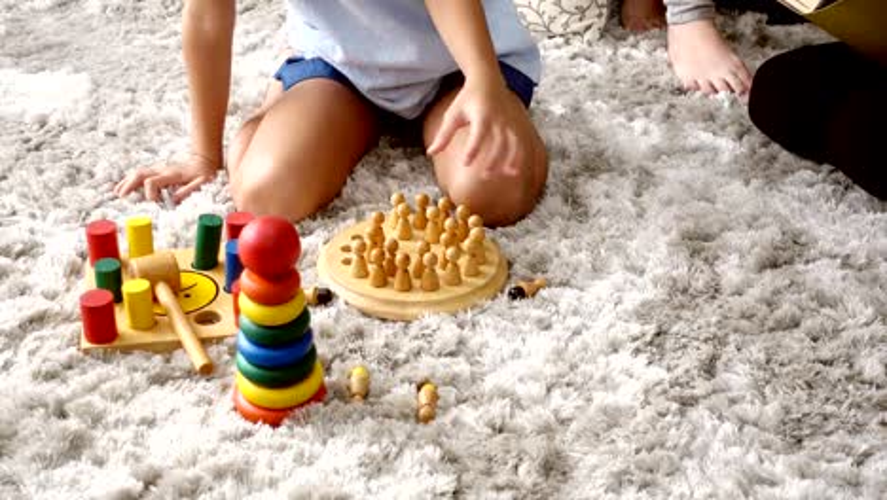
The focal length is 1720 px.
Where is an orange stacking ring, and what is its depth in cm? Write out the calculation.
Location: (271, 413)
Endpoints: (237, 411), (325, 398)
Apparent size = √((325 - 237)² + (411 - 398)²) = 89 px
Actual size ≈ 8.0 cm
Distance = focal length × actual size / apparent size = 1720 × 8.0 / 89 = 154.6 cm
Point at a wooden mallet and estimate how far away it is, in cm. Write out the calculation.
Location: (169, 302)
Endpoints: (148, 256), (207, 374)
Apparent size = √((207 - 148)² + (374 - 256)²) = 132 px
Actual size ≈ 13.1 cm
Distance = focal length × actual size / apparent size = 1720 × 13.1 / 132 = 170.7 cm
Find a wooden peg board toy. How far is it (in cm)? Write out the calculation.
Location: (398, 256)
Endpoints: (319, 266), (503, 256)
Apparent size = √((503 - 319)² + (266 - 256)²) = 184 px
Actual size ≈ 18.9 cm
Distance = focal length × actual size / apparent size = 1720 × 18.9 / 184 = 176.7 cm
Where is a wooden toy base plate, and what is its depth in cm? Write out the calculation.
Location: (416, 296)
Endpoints: (319, 273), (501, 288)
Apparent size = √((501 - 319)² + (288 - 273)²) = 183 px
Actual size ≈ 18.5 cm
Distance = focal length × actual size / apparent size = 1720 × 18.5 / 183 = 173.9 cm
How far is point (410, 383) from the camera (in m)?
1.633
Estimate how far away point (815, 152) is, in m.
2.026
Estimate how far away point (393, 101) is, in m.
2.008
